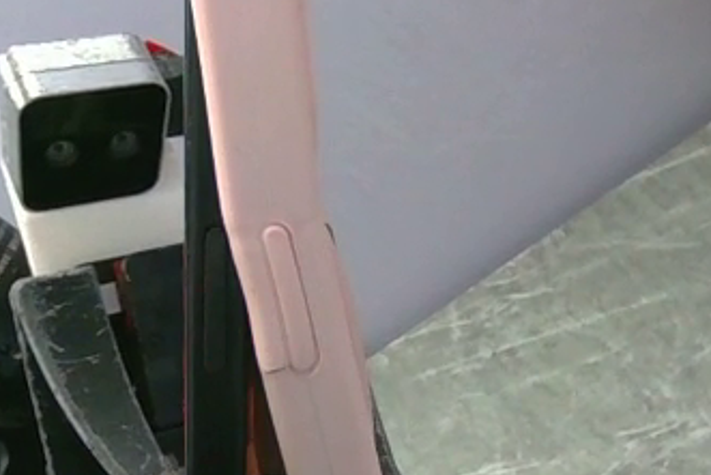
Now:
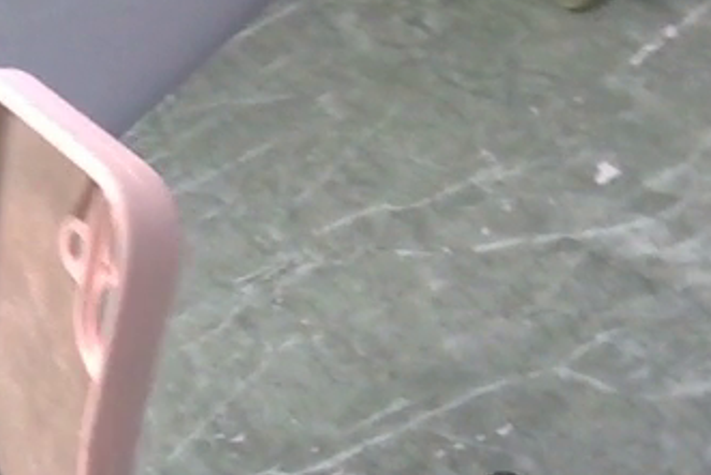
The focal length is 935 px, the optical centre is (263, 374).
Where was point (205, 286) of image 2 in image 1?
[582, 434]
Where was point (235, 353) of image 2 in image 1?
out of view
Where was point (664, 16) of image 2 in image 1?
out of view
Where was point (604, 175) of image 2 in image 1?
out of view
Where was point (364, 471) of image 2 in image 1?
out of view
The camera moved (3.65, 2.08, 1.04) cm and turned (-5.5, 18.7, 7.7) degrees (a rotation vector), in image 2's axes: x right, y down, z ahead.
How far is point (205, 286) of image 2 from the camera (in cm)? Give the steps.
Same point in image 1: (582, 434)
Lens distortion: small
With the camera's turn undone = (582, 434) rotated by (5.5, -18.7, -7.7) degrees = (265, 322)
Disparity in x = 265 - 205 = 60 px
Pixels from centre = 265 - 263 = 2 px
Depth = (focal length * move right - pixels from centre * move ahead) / disparity = (935 * 3.65 - 2 * 1.04) / 60 = (3412.75 - 2.08) / 60 = 3410.67 / 60 = 56.8 cm
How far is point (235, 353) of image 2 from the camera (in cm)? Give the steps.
Same point in image 1: out of view, so can't triangulate
Estimated depth ~ 52.1 cm
